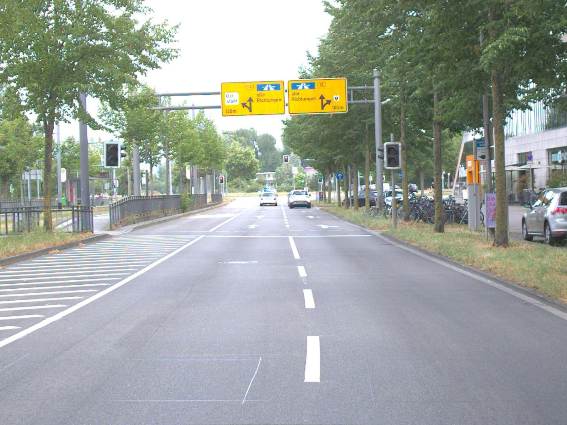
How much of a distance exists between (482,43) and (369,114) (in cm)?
3855

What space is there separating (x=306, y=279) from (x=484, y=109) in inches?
646

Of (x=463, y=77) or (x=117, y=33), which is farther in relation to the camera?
(x=117, y=33)

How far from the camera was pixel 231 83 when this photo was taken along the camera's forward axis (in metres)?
61.1

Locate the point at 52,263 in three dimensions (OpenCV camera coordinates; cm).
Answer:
(-485, 106, 2546)

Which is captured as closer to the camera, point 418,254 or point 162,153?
point 418,254

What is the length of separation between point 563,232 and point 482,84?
163 inches

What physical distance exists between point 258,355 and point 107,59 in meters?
25.3

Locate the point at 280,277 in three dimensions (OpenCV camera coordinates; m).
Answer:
(-0.06, 1.12, 21.11)

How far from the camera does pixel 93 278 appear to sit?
2113cm

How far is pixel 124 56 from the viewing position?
3781cm

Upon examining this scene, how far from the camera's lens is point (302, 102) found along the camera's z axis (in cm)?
6150

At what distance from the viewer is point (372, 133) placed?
6714 cm

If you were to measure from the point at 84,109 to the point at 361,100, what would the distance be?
3405 cm

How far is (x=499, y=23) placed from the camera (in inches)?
1134

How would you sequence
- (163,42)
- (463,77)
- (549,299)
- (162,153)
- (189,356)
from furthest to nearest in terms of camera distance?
1. (162,153)
2. (163,42)
3. (463,77)
4. (549,299)
5. (189,356)

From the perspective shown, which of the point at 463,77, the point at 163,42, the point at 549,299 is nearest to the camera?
the point at 549,299

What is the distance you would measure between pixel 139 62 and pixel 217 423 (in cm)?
2811

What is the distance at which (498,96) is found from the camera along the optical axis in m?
29.9

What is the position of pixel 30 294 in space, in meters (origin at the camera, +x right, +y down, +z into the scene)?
(-3.73, 1.20, 17.89)

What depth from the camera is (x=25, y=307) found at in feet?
51.7

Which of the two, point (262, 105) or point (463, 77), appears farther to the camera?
point (262, 105)

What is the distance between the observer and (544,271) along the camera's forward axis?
19545 millimetres
